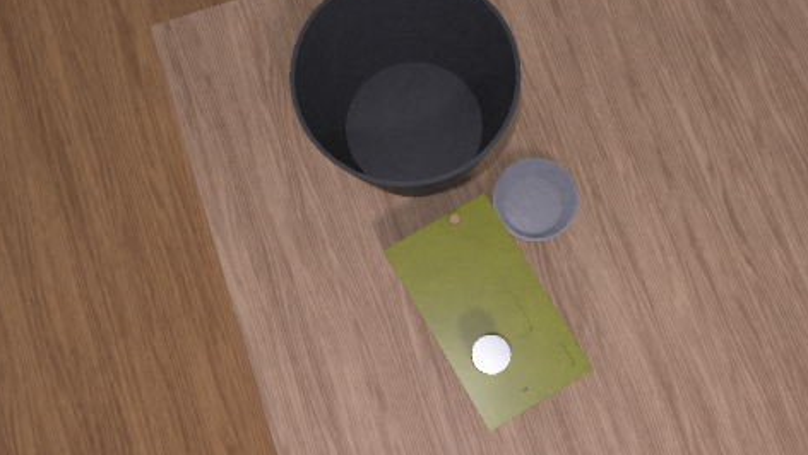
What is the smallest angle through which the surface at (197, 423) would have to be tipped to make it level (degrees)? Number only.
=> 0
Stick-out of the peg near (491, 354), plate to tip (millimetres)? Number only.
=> 50
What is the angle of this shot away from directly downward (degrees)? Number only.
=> 14
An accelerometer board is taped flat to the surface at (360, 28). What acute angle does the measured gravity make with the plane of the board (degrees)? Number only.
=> 12
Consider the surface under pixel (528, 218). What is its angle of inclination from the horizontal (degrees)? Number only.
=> 0
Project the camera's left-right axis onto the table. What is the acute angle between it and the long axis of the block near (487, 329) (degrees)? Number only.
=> 60
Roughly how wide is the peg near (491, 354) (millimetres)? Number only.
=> 36
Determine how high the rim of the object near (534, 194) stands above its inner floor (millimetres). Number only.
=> 25
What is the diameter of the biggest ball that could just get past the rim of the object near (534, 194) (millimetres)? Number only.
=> 87
